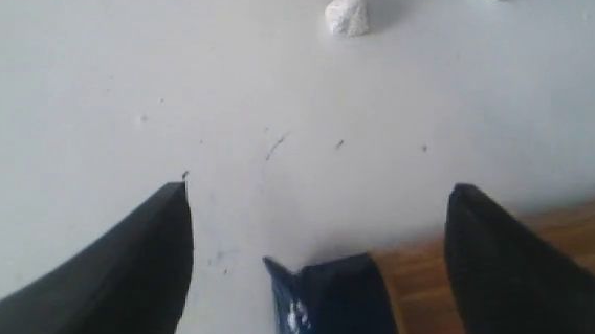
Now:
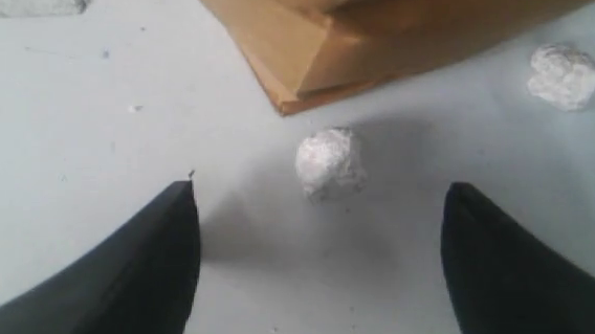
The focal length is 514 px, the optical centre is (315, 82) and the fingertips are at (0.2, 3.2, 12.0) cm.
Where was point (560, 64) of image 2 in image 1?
out of view
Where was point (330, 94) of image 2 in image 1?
out of view
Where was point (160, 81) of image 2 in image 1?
out of view
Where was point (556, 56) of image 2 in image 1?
out of view
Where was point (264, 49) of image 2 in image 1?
out of view
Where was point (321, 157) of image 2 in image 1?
[342, 5]
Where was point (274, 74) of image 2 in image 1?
out of view
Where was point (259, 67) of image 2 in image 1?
out of view
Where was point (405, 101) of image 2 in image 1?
out of view
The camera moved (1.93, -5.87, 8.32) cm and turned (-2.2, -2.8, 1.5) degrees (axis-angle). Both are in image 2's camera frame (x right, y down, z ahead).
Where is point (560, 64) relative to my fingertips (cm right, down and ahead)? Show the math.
Same point in image 1: out of view, so can't triangulate
Depth: about 14.6 cm
Right of the camera = (x - centre x) * depth / focal length = (560 - 315) * 14.6 / 514 = 7.0 cm
Down from the camera = (y - centre y) * depth / focal length = (64 - 82) * 14.6 / 514 = -0.5 cm
From the fingertips = (right, down, depth) - fingertips = (7.0, -0.5, 14.6) - (0.2, 3.2, 12.0) = (6.8, -3.7, 2.6) cm
Between the fingers? no
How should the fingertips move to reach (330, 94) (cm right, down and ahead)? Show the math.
Same point in image 1: out of view, so can't triangulate
Depth: about 13.2 cm
Right of the camera = (x - centre x) * depth / focal length = (330 - 315) * 13.2 / 514 = 0.4 cm
Down from the camera = (y - centre y) * depth / focal length = (94 - 82) * 13.2 / 514 = 0.3 cm
From the fingertips = (right, down, depth) - fingertips = (0.4, 0.3, 13.2) - (0.2, 3.2, 12.0) = (0.2, -2.9, 1.2) cm
Between the fingers? no
